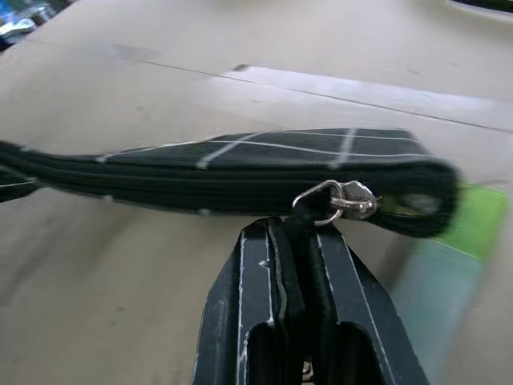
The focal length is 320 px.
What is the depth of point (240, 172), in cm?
9.3
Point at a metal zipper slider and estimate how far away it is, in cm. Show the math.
Location: (351, 200)
Edge pixels: (330, 179), (337, 218)
Span in the image = sqrt((337 - 330)**2 + (218 - 179)**2) = 40 px
Actual span ~ 1.0 cm
Depth = focal length * actual span / span in the image = 320 * 1.0 / 40 = 8.0 cm
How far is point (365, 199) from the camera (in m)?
0.08
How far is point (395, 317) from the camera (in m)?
0.06
